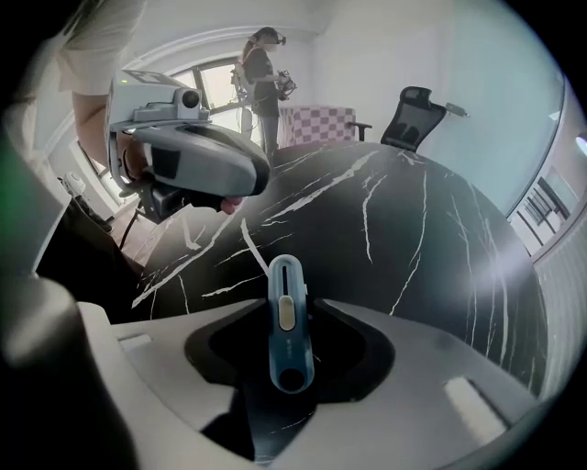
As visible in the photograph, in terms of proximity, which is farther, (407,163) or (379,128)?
(379,128)

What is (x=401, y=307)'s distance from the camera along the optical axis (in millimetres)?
95

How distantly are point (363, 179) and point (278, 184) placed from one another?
0.156m

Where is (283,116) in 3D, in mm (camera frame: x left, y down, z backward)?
(89, -1111, -1097)

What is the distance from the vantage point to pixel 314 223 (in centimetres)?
16.8

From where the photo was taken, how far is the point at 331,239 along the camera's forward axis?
0.495 feet

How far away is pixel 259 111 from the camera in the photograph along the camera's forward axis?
100.5cm

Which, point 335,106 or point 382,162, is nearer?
point 382,162

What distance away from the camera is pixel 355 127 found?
115.8 centimetres

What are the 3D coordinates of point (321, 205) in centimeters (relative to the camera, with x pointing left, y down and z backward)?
(-4.0, -3.8, -19.0)

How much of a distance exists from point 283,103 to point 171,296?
165.0cm

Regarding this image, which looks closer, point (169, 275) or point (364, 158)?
point (169, 275)

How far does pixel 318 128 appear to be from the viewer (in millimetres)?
1069

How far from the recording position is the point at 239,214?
7.65 inches

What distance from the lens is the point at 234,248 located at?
15.4 cm

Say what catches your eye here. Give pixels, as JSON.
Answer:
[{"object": "standing person", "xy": [262, 64]}, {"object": "blue utility knife", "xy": [289, 326]}, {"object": "office chair", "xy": [413, 115]}]

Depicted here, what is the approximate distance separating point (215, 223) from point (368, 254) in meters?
0.202

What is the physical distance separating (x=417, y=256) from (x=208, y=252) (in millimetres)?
245
